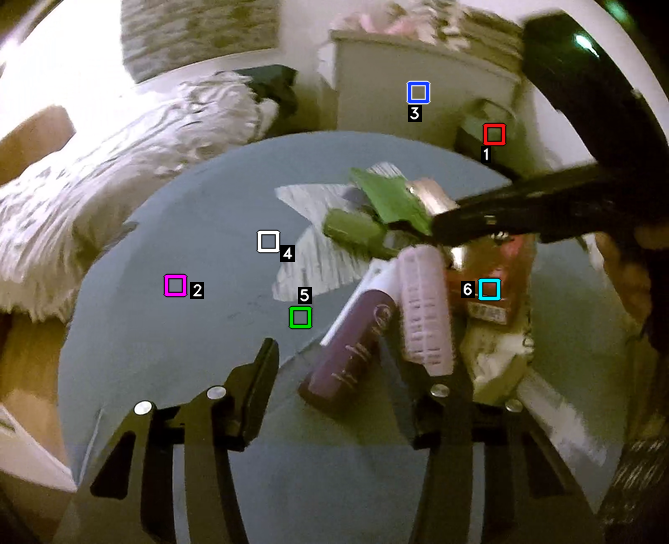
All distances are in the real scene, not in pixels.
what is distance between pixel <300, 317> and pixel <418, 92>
0.715 metres
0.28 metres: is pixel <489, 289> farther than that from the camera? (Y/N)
N
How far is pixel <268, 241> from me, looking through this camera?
0.202 metres
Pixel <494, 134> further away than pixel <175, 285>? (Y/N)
Y
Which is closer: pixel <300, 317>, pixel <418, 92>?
pixel <300, 317>
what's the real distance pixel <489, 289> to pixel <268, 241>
0.161 metres
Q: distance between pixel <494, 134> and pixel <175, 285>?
0.687 metres
